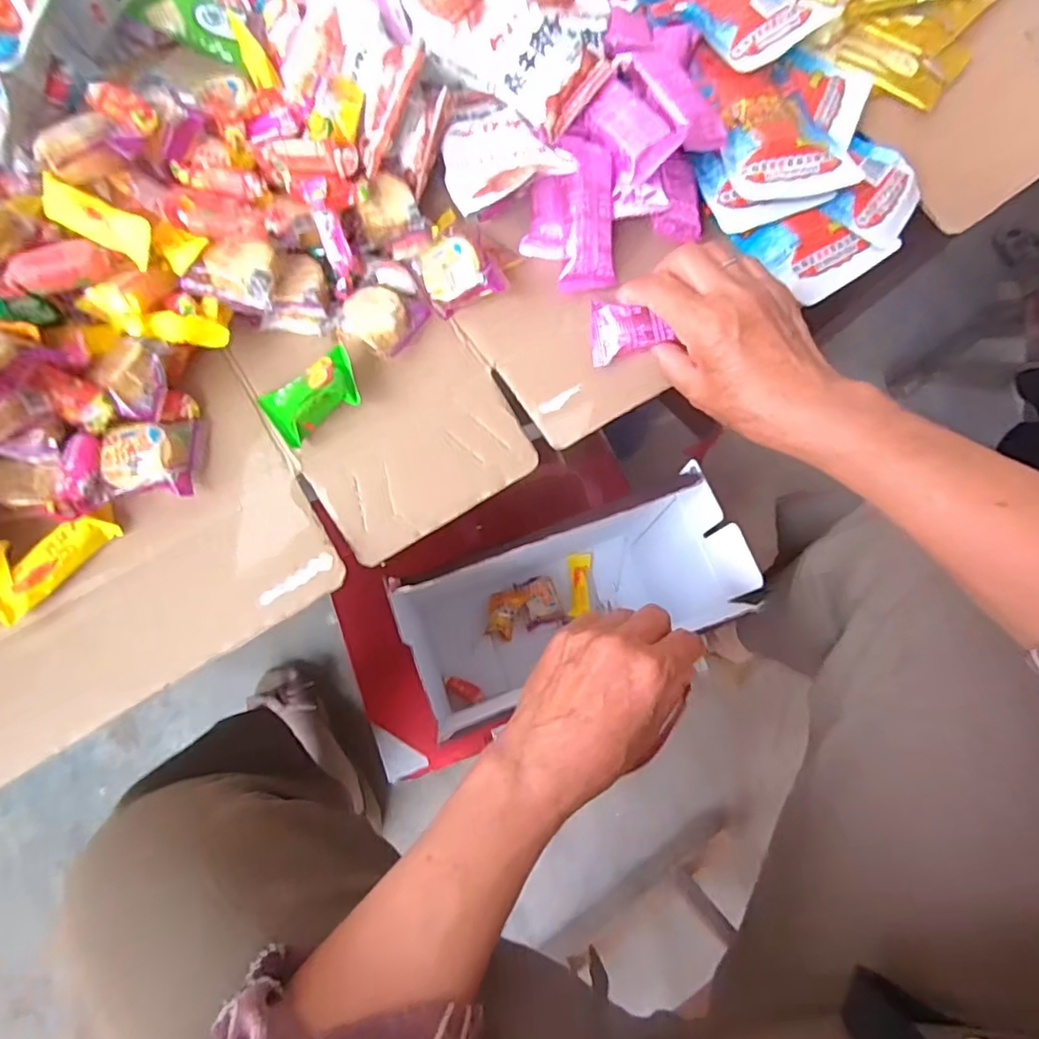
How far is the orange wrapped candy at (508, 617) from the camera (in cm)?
66.7
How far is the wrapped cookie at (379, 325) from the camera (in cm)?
38.7
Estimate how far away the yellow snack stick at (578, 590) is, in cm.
67.0
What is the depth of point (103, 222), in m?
0.331
